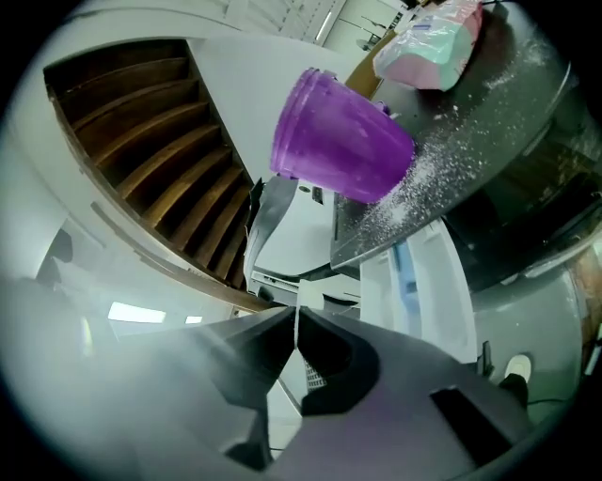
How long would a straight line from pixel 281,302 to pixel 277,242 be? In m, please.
0.433 metres
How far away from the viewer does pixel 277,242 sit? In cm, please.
50.4 centimetres
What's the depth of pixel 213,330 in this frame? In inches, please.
2.4 inches
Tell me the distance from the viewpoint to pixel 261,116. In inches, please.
43.8 inches
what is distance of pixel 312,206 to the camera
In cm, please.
57.6 centimetres
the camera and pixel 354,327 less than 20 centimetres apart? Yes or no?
yes
